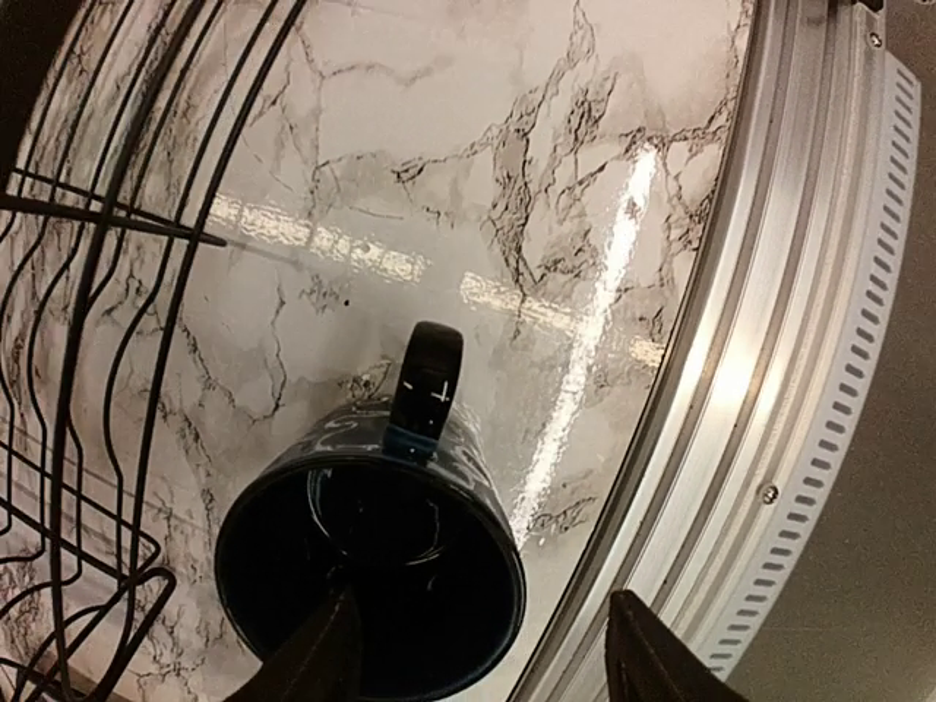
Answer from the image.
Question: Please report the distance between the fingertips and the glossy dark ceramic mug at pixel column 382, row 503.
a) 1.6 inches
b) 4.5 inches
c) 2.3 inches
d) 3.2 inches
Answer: b)

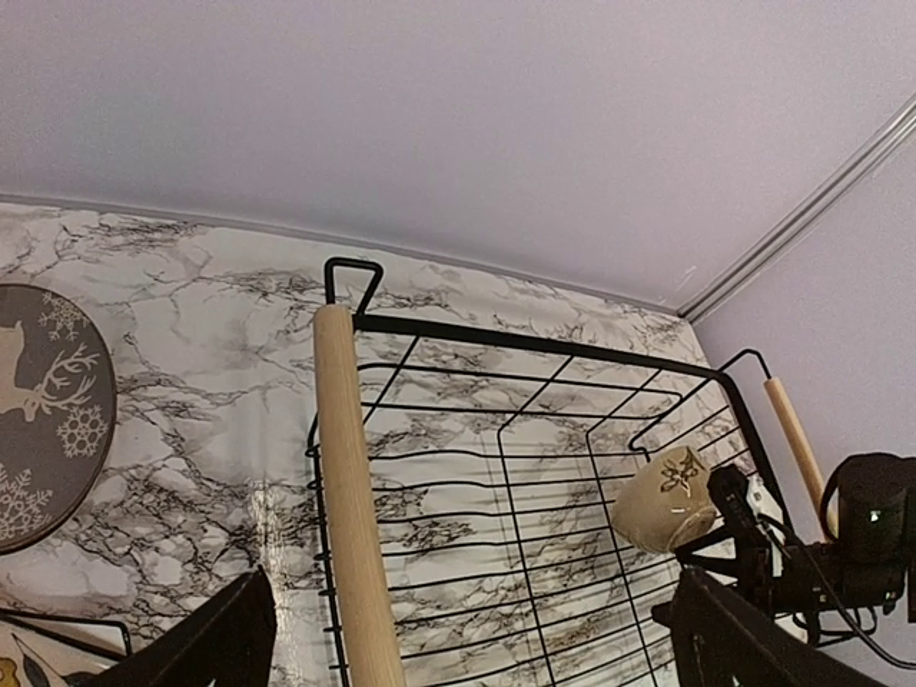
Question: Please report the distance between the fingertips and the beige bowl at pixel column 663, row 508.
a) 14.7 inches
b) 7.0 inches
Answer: a)

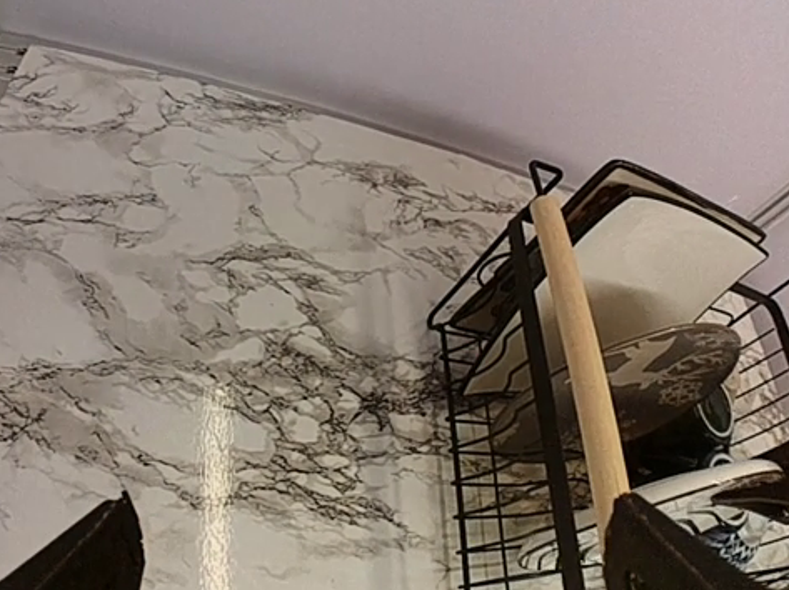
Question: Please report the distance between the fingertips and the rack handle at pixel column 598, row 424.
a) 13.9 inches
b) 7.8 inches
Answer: b)

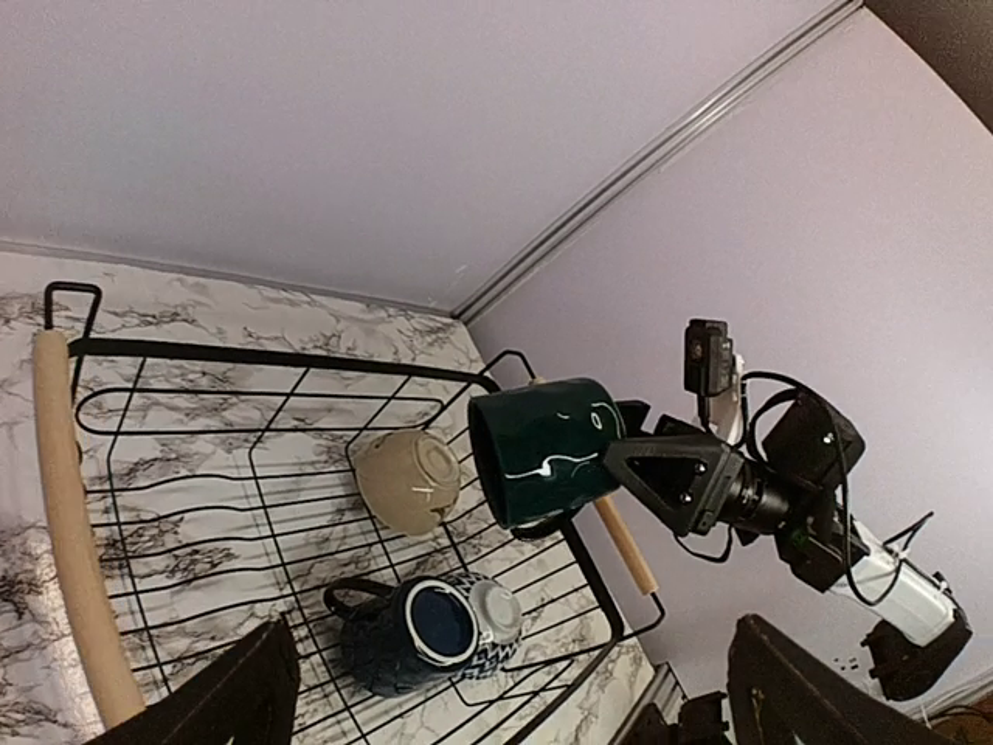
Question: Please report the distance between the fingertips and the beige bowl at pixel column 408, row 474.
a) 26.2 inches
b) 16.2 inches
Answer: b)

